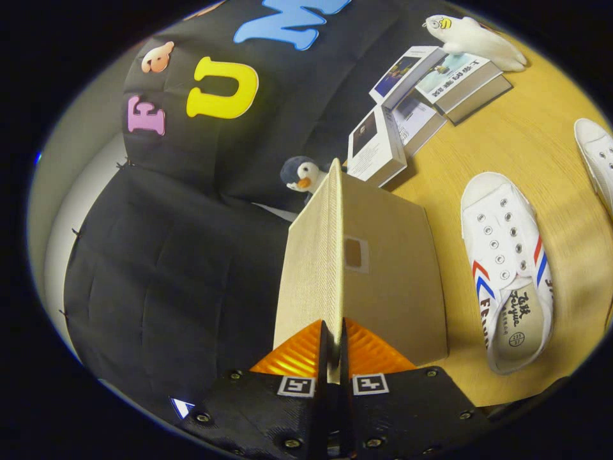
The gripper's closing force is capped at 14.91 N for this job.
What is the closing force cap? The closing force is capped at 14.91 N.
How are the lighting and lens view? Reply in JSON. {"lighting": "bright", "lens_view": "fisheye, with dark corners"}
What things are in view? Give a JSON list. ["white sneakers", "beige fabric box", "books", "penguin plush", "white seal-like plush", "colourful letters", "black fabric backdrop", "gripper with orange fingers"]
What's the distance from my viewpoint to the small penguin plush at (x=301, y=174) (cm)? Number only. 52.6
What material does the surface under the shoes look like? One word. Wood
